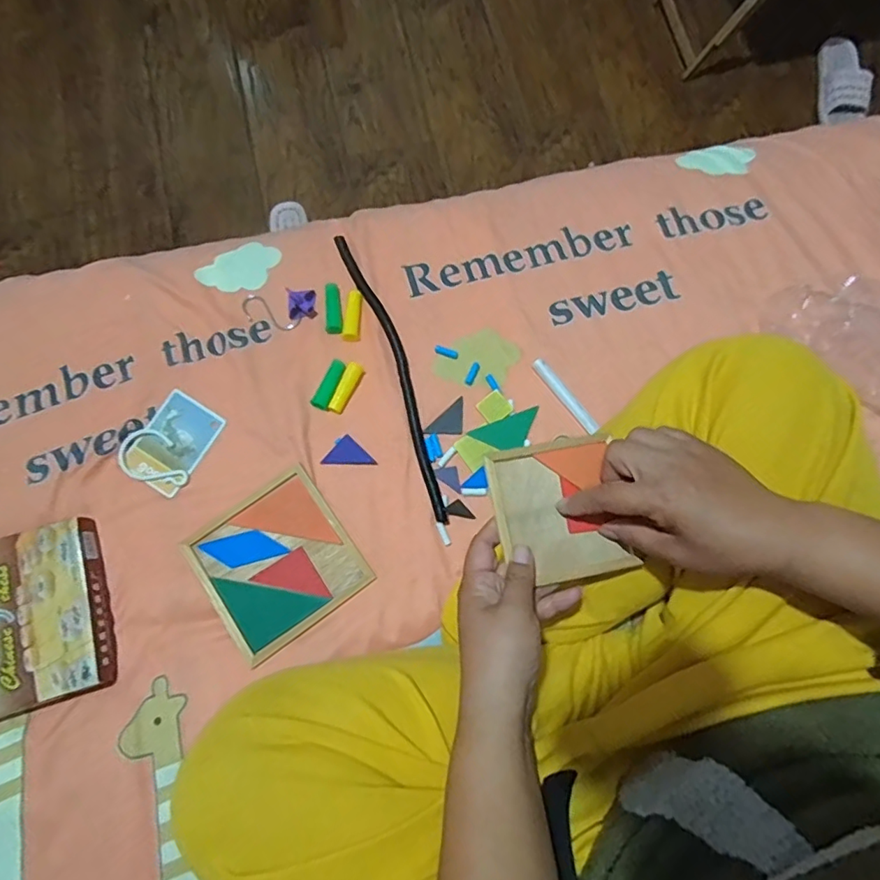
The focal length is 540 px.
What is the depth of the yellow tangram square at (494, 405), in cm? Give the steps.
Endpoints: (484, 419), (511, 400)
Actual span ≈ 3.7 cm
Apparent span = √((511 - 484)² + (419 - 400)²) = 33 px
Depth = focal length · actual span / apparent span = 540 · 3.7 / 33 = 60.5 cm
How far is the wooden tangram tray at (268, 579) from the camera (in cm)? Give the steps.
Endpoints: (215, 610), (342, 526)
Actual span ≈ 15.3 cm
Apparent span = √((342 - 215)² + (610 - 526)²) = 152 px
Depth = focal length · actual span / apparent span = 540 · 15.3 / 152 = 54.4 cm
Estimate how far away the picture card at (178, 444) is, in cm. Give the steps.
Endpoints: (197, 401), (141, 482)
Actual span ≈ 10.6 cm
Apparent span = √((197 - 141)² + (482 - 401)²) = 98 px
Depth = focal length · actual span / apparent span = 540 · 10.6 / 98 = 58.4 cm
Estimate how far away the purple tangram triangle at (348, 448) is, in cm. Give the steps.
Endpoints: (320, 462), (376, 462)
Actual span ≈ 5.9 cm
Apparent span = 376 - 320 = 56 px
Depth = focal length · actual span / apparent span = 540 · 5.9 / 56 = 56.9 cm
